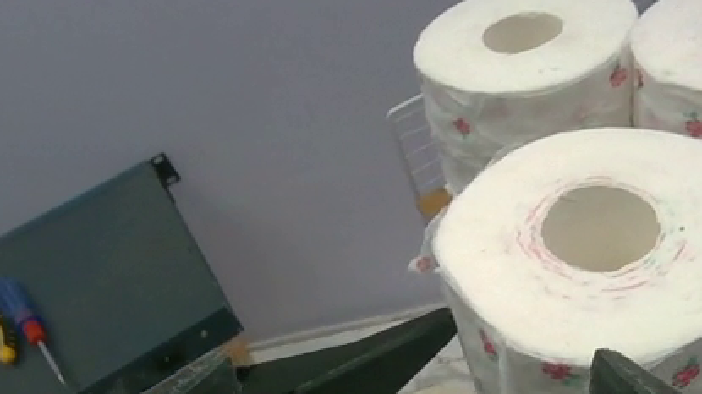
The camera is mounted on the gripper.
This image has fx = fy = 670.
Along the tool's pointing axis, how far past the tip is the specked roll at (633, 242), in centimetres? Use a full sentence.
The forward distance from the fingertips along the approach axis to the specked roll at (633, 242) is 7.5 centimetres.
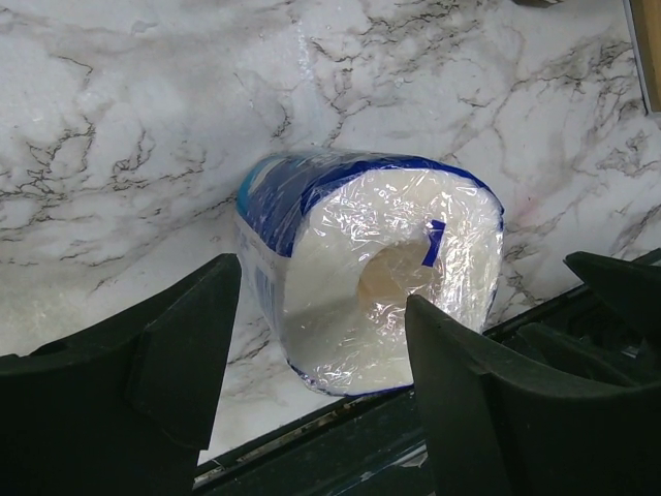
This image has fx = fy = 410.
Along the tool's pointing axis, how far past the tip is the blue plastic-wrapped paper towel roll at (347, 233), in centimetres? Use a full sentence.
The forward distance from the fingertips along the approach axis to the blue plastic-wrapped paper towel roll at (347, 233) is 2.1 centimetres.
